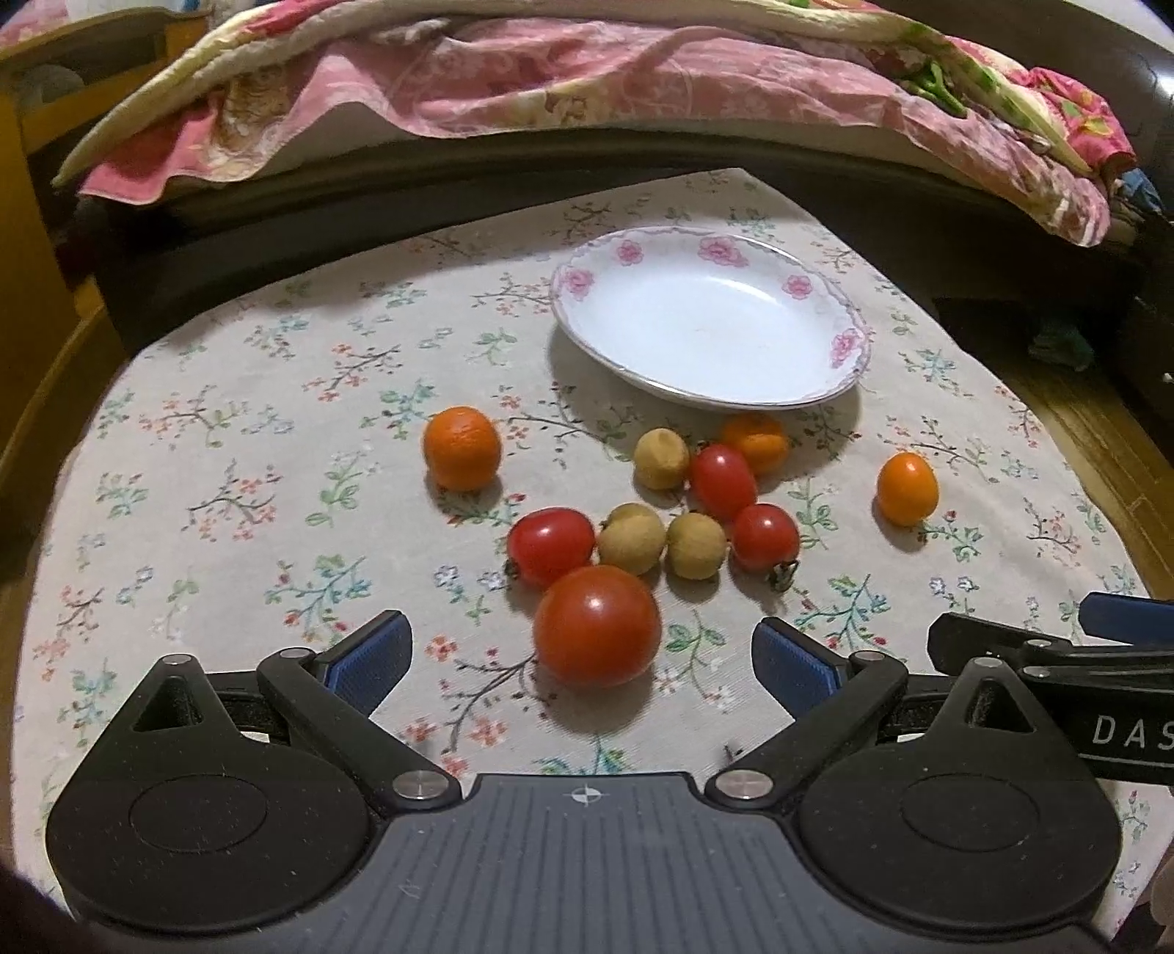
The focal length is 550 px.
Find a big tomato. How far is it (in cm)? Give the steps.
Pixel: (597, 625)
Opposite edges: (533, 628), (661, 623)
Apparent size = sqrt((661 - 533)**2 + (628 - 623)**2) = 128 px
Physical size ~ 4.2 cm
Distance = focal length * physical size / apparent size = 550 * 4.2 / 128 = 18.0 cm
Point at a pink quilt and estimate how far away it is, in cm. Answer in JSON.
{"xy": [587, 81], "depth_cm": 31.4}
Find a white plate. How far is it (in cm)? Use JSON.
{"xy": [844, 345], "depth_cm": 28.9}
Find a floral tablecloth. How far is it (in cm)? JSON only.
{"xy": [257, 455], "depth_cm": 24.6}
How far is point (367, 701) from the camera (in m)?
0.109
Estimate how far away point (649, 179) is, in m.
0.397
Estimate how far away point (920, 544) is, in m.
0.235
